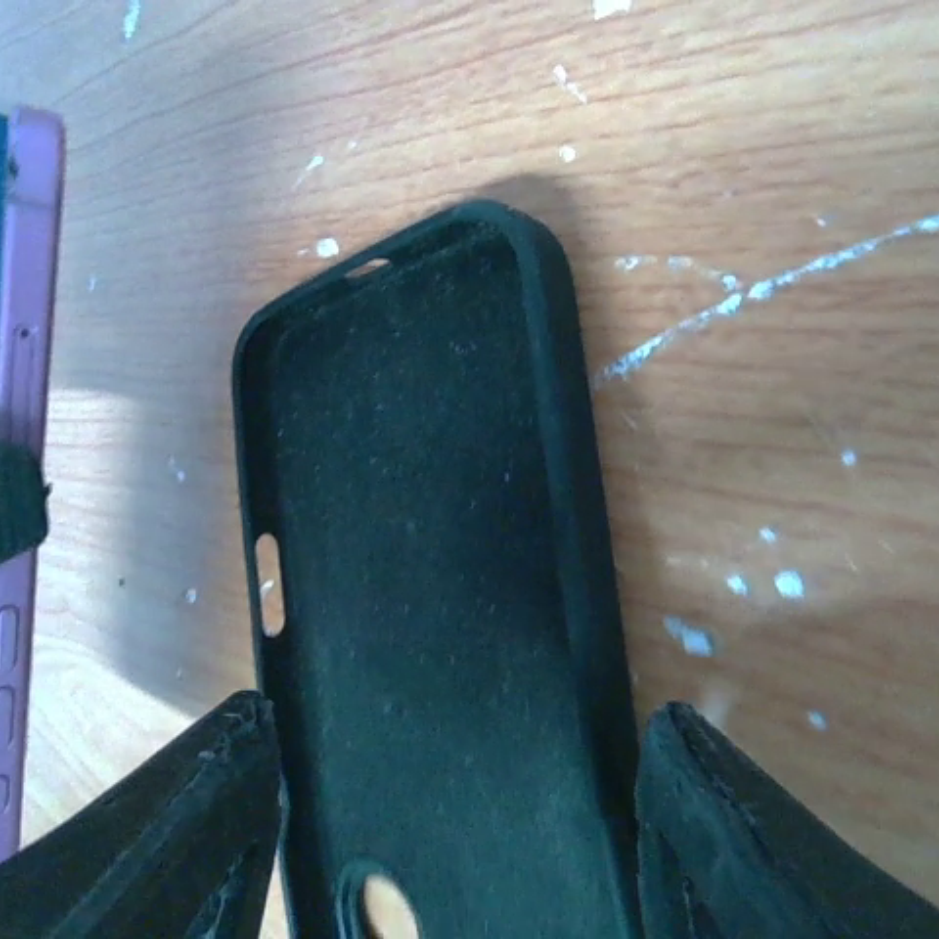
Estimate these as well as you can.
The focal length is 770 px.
<question>Someone facing the camera is told to glance toward the purple phone. With 12 o'clock straight ahead, should they glance nearer 9 o'clock or 3 o'clock?</question>
<answer>3 o'clock.</answer>
<question>If the photo were cut vertically halfway between the purple phone and the white fleck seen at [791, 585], would the white fleck be on the left or right piece?</question>
<answer>Right.</answer>
<question>If I tell the robot to shift its gripper rightward in the camera frame, will that help it reach the white fleck?</question>
<answer>Yes.</answer>
